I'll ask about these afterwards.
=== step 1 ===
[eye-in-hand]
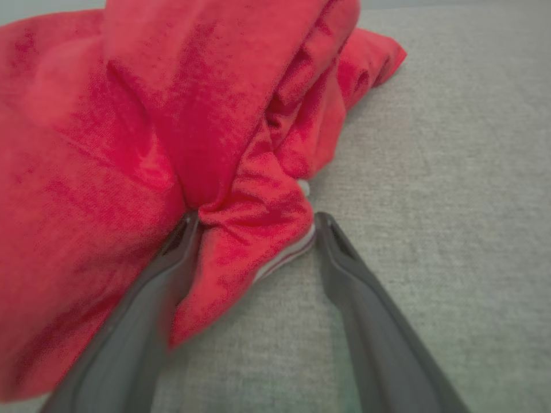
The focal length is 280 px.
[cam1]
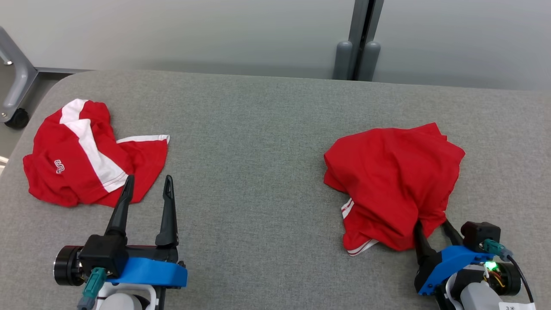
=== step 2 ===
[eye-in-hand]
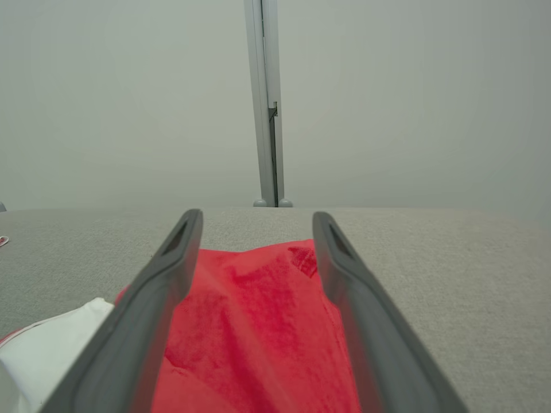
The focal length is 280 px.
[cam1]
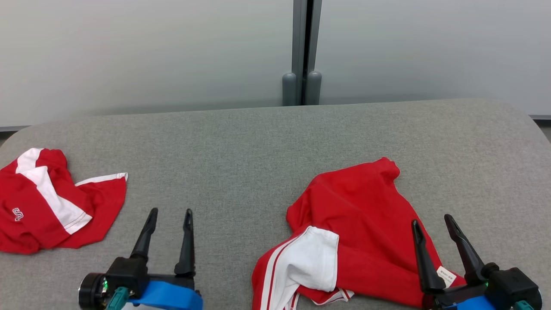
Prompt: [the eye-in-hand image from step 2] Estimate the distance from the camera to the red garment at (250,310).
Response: Around 24 centimetres.

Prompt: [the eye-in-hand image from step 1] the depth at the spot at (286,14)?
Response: Around 8 centimetres.

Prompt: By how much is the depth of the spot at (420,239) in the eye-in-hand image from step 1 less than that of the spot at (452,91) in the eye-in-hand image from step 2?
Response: 50 centimetres.

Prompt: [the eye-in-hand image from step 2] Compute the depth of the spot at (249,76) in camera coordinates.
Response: Around 65 centimetres.

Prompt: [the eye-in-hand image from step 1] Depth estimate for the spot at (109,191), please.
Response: Around 8 centimetres.

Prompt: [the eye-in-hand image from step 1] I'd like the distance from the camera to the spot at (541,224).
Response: Around 10 centimetres.

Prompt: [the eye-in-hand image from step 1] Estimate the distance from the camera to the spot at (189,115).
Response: Around 9 centimetres.

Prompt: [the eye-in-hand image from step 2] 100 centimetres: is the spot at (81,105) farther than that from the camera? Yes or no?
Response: No.

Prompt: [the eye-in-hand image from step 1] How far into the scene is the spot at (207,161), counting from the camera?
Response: Around 9 centimetres.

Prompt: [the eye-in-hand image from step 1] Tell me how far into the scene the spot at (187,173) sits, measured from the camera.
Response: Around 9 centimetres.

